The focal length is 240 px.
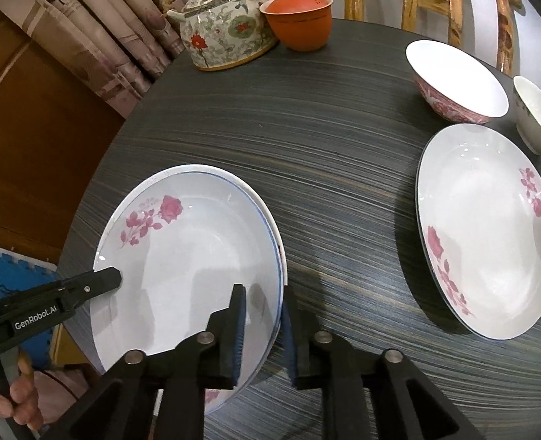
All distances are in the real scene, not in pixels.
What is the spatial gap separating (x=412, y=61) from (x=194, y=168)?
0.212 meters

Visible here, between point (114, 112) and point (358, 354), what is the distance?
0.936 metres

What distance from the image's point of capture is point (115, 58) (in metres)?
0.430

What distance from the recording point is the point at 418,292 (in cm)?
13.8

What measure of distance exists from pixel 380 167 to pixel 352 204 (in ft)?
0.137

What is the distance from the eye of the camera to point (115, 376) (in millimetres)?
48

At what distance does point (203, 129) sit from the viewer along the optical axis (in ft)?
0.781

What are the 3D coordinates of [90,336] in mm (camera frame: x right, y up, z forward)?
(-212, -135, 192)

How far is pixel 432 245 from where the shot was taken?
0.131 metres

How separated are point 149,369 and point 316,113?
22.9 cm

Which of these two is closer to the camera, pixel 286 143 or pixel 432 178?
pixel 432 178

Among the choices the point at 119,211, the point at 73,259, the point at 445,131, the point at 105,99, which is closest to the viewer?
the point at 445,131

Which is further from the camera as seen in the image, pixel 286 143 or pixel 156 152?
pixel 156 152

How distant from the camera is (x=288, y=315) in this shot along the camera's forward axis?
9.1 centimetres

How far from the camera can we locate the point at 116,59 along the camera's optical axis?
437 mm

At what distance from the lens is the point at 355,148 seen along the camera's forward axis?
186 millimetres

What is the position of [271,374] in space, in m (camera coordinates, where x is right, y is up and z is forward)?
(0.002, -0.111, 0.144)
